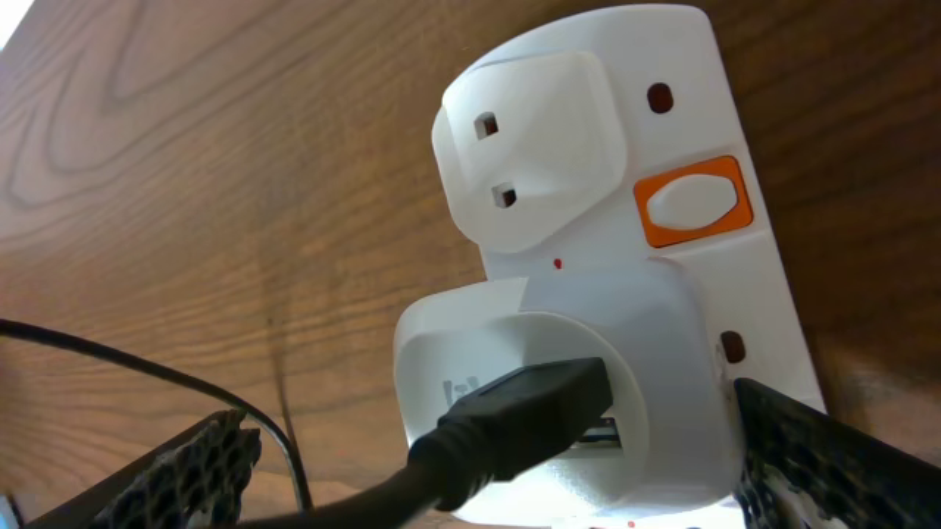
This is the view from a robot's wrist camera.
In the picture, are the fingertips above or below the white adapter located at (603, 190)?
Below.
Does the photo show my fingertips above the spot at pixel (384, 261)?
No.
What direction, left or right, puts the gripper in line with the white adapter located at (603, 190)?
Right.
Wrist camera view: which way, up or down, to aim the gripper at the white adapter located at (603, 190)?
Up.
